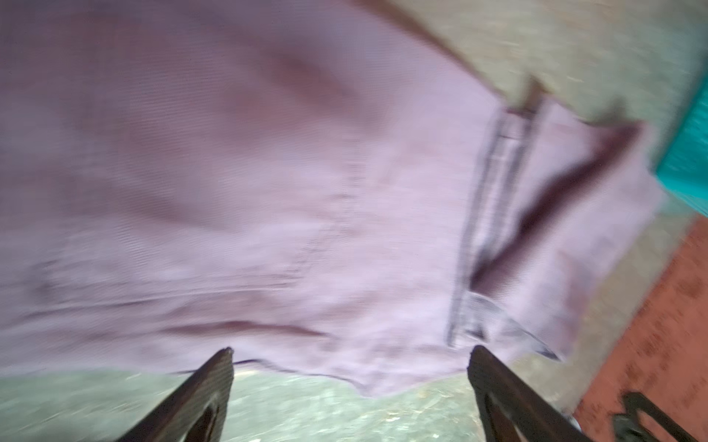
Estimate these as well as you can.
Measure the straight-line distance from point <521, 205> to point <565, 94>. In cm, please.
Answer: About 10.1 cm, straight-line.
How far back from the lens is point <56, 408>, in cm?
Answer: Estimated at 14.3 cm.
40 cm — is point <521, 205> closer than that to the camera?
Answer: yes
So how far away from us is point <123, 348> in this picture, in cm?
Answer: Looks like 14.4 cm.
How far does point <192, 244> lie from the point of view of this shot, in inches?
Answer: It's 5.5 in away.
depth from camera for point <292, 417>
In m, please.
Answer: Depth: 0.220 m.
